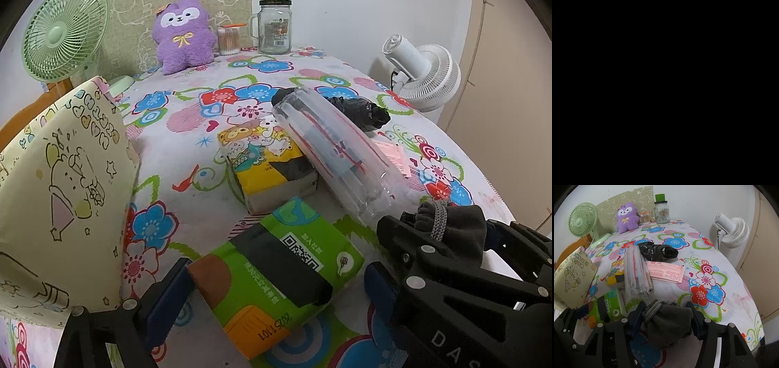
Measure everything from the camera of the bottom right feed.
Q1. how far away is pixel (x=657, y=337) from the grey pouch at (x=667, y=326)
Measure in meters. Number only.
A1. 0.018

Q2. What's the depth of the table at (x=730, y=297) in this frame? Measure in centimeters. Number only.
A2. 12.2

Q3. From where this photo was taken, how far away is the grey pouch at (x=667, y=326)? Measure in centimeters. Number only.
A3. 7.5

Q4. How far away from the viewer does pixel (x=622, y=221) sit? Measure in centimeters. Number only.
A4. 35.7

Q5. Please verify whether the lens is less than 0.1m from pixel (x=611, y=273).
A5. No.

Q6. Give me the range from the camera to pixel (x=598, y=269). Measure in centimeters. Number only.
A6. 20.9

